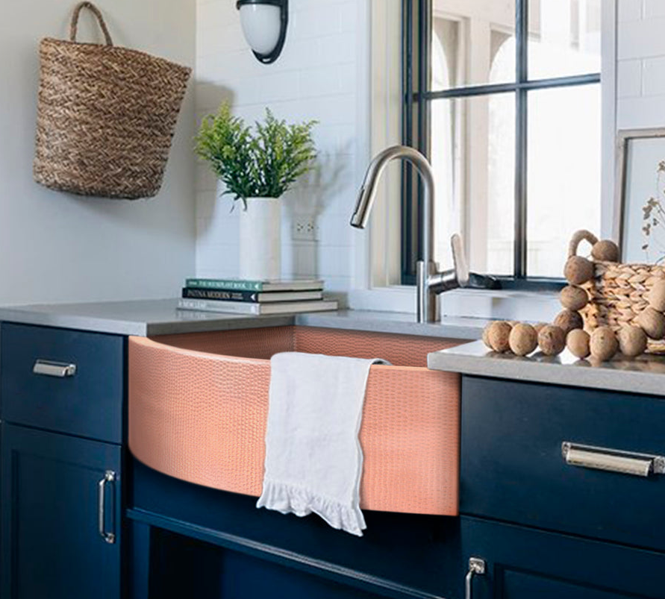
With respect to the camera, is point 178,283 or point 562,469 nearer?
point 562,469

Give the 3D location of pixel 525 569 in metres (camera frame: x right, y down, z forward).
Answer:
(0.30, 0.41, 1.61)

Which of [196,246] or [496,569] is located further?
[196,246]

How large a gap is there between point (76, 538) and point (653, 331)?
1.52 metres

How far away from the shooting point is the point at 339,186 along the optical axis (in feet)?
9.57

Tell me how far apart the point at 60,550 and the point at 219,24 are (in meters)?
1.60

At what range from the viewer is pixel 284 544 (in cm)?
206

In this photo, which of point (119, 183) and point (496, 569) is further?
point (119, 183)

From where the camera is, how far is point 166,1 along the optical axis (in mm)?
3225

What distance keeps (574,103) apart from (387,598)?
131 cm

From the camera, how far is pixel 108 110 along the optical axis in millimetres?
2795

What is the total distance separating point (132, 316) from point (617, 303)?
4.08ft

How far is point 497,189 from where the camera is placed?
2792 millimetres

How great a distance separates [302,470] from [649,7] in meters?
1.20

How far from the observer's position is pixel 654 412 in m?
1.47

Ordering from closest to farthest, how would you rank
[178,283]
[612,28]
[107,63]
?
[612,28] < [107,63] < [178,283]

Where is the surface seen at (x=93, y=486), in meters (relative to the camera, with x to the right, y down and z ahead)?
(-0.55, 0.43, 2.49)

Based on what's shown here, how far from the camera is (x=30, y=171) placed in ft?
9.53

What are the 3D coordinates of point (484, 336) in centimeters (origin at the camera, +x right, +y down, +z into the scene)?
(25, 6, 176)

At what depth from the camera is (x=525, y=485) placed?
5.27 feet

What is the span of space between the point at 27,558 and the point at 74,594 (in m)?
0.23

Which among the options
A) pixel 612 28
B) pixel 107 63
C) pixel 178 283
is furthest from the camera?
pixel 178 283

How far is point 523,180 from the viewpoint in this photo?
2.68m
